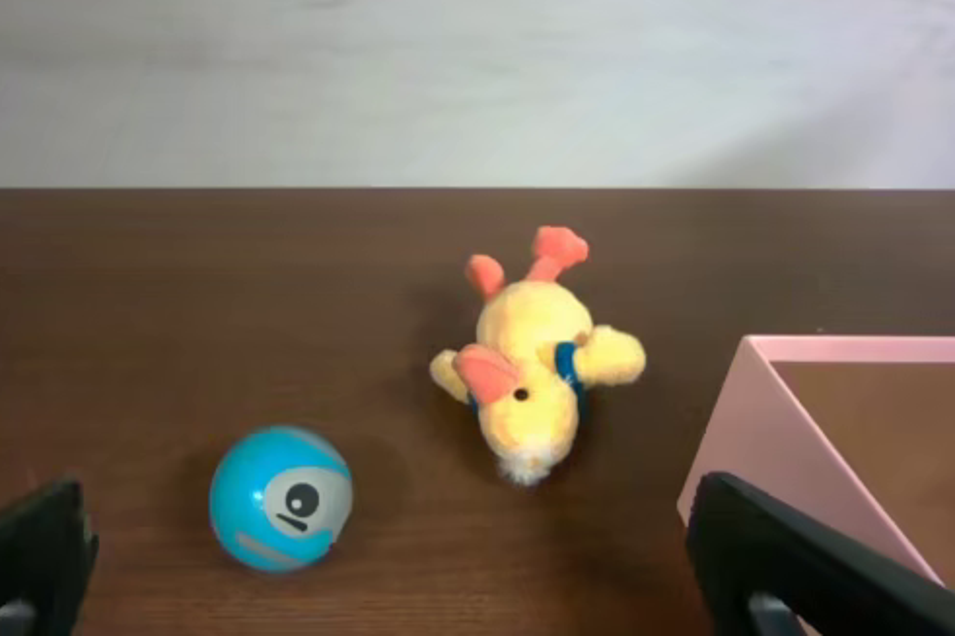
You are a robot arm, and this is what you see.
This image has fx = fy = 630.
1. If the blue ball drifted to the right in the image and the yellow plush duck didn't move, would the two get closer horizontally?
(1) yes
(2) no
1
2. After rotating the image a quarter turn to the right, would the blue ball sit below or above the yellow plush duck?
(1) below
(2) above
2
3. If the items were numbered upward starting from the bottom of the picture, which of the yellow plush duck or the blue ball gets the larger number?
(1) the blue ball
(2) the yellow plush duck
2
